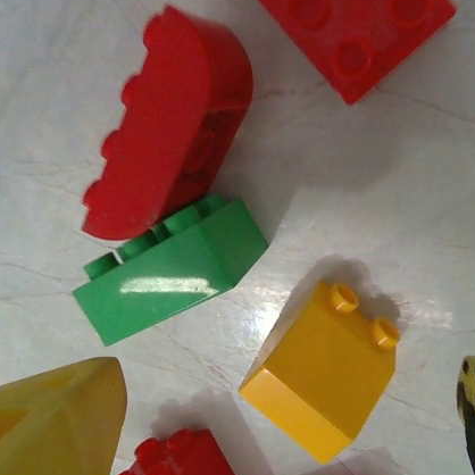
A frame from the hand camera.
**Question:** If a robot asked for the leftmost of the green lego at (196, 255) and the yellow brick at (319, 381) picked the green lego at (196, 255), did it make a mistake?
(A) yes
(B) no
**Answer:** B

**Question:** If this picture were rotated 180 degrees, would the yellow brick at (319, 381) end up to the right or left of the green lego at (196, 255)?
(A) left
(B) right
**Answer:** A

